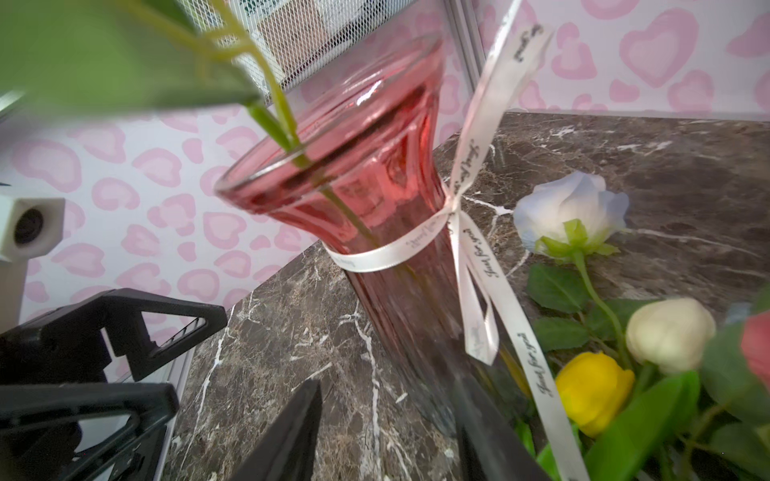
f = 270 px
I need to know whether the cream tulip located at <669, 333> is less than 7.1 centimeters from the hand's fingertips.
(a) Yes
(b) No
b

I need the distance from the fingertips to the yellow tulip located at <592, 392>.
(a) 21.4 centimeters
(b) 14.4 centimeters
b

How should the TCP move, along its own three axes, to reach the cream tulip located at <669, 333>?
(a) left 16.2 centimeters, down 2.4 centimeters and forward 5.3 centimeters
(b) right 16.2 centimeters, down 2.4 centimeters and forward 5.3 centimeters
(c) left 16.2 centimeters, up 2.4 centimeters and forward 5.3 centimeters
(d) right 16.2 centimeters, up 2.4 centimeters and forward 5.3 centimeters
b

